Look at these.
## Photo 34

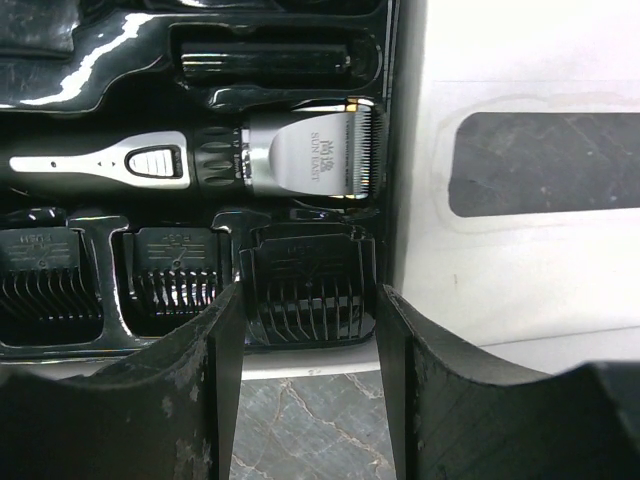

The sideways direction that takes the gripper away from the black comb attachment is right.
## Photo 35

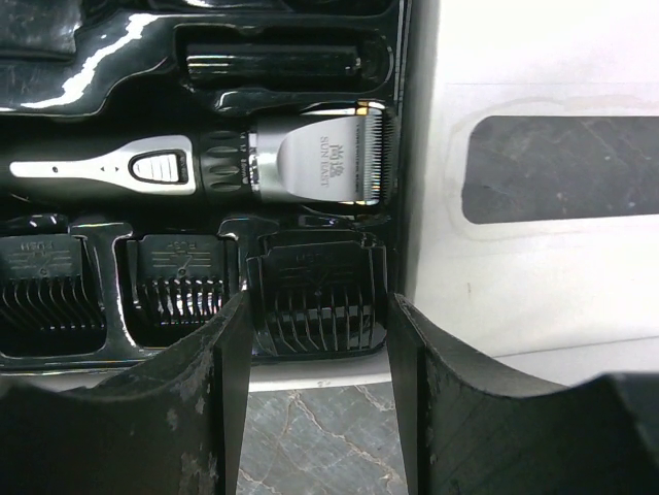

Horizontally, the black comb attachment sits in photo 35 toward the left.
